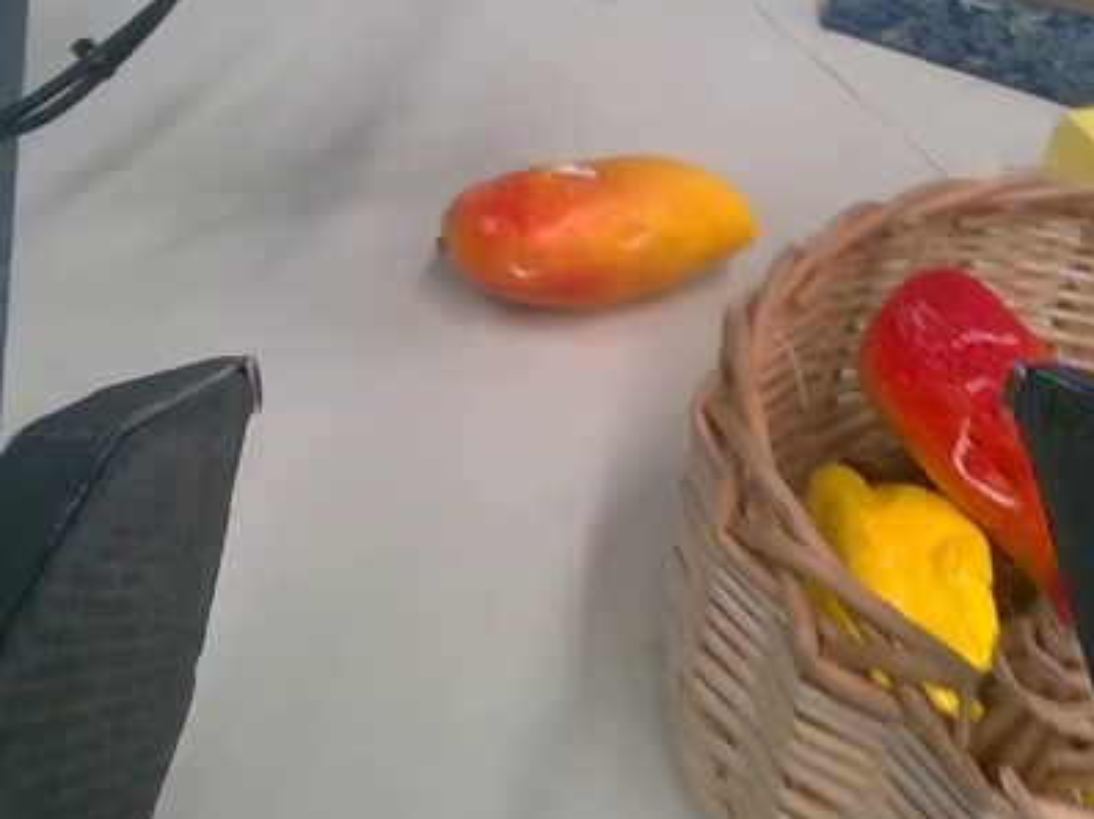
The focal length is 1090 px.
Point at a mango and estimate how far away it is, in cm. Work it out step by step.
Pixel: (582, 235)
Endpoints: (449, 253), (749, 216)
Size in pixels = sqrt((749 - 449)^2 + (253 - 216)^2) = 302 px
Physical size: about 10.8 cm
Depth = focal length * physical size / size in pixels = 1090 * 10.8 / 302 = 39.0 cm
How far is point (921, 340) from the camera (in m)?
0.276
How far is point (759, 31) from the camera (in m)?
0.583
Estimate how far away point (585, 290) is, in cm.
37.0
